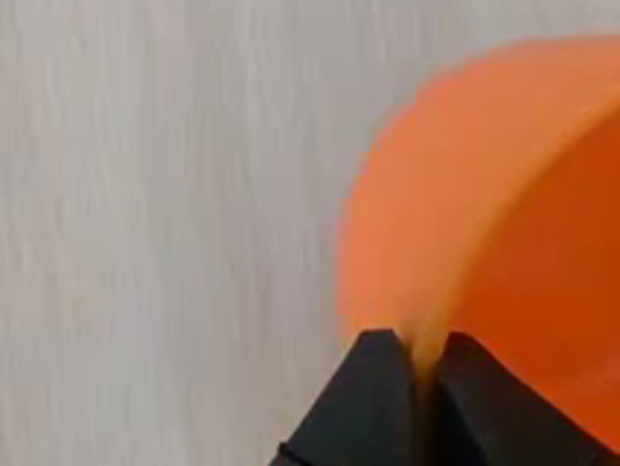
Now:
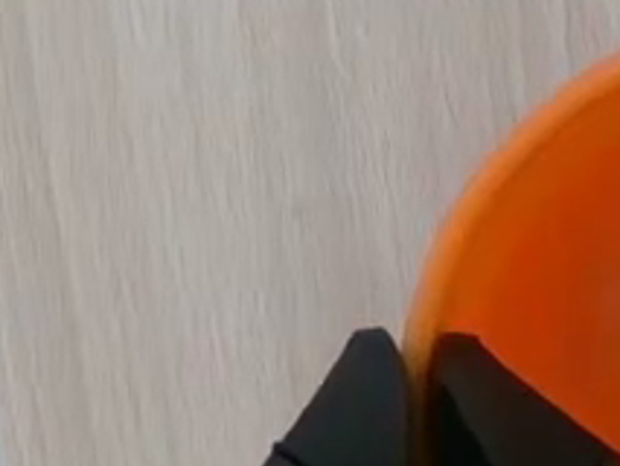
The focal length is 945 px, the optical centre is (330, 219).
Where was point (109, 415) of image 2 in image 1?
out of view
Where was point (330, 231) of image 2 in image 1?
[191, 67]
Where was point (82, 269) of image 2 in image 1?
out of view
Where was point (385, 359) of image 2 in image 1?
on the gripper
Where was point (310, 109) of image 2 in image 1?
out of view
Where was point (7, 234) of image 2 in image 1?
out of view
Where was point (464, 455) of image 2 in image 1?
on the gripper
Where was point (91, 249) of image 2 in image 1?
out of view
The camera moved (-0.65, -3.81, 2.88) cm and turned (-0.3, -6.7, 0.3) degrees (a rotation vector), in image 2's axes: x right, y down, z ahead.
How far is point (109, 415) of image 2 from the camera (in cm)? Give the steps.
Same point in image 1: out of view, so can't triangulate
Depth by eye ~ 19.9 cm
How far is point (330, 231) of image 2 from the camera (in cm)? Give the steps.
Same point in image 1: (191, 67)
Lens distortion: small
With the camera's turn undone = (191, 67) rotated by (0.3, 6.7, -0.3) degrees = (302, 64)
Disparity in y = 64 - 231 = -167 px
Pixels from centre = 64 - 219 = -155 px
Depth = (focal length * move down - pixels from centre * move ahead) / disparity = (945 * (-3.81) - (-155) * 2.88) / (-167) = (-3600.45 - (-446.4)) / (-167) = -3154.05 / (-167) = 18.9 cm
